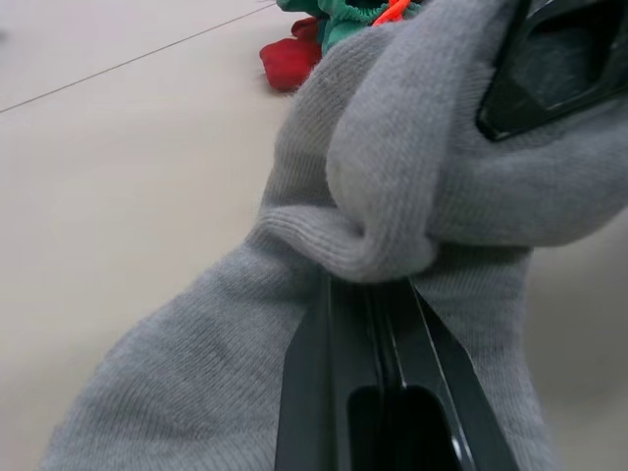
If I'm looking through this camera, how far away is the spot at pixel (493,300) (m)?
The depth is 0.086 m.

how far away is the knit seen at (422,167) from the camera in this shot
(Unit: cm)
5.4 cm from the camera.

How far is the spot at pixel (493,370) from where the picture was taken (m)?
Somewhere near 0.083 m.

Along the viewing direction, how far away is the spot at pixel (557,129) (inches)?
It's roughly 2.4 in from the lens.

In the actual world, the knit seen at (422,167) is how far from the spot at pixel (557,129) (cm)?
About 2.5 cm apart.

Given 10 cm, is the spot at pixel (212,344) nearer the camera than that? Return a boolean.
True

